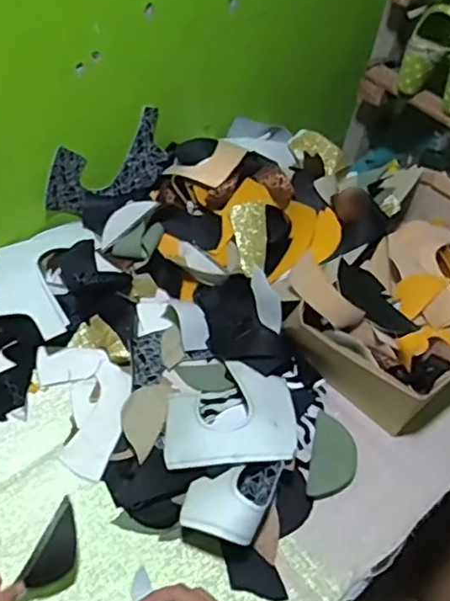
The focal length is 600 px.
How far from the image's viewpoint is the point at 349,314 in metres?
0.711

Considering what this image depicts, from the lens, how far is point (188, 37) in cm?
83.0

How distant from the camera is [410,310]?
2.798 feet

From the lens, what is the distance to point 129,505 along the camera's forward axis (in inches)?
26.30

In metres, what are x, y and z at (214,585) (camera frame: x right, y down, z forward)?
(-0.012, 0.294, 0.640)

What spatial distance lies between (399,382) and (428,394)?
3.3 centimetres

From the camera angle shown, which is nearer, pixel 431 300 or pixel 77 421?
pixel 77 421

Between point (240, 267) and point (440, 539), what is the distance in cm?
95.9

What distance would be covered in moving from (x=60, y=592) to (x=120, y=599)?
62 mm

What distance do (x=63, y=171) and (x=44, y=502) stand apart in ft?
1.399

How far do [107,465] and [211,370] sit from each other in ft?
0.586

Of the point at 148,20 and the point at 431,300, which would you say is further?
the point at 431,300

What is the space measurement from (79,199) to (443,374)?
54.3cm

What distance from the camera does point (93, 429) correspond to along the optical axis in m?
0.711

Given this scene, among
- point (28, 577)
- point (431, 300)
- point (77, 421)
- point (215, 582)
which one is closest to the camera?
point (28, 577)

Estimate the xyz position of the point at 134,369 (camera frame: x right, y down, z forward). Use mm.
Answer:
(-114, 86, 755)

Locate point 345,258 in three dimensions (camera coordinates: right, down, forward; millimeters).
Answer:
(157, -55, 791)

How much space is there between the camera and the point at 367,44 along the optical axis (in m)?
1.095

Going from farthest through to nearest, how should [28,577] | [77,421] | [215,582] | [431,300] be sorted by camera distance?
[431,300]
[77,421]
[215,582]
[28,577]

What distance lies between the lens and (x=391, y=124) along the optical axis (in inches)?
55.29

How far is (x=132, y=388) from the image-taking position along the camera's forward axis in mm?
733

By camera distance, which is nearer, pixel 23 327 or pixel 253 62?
pixel 23 327

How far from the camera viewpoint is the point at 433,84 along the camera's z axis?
1.044 m
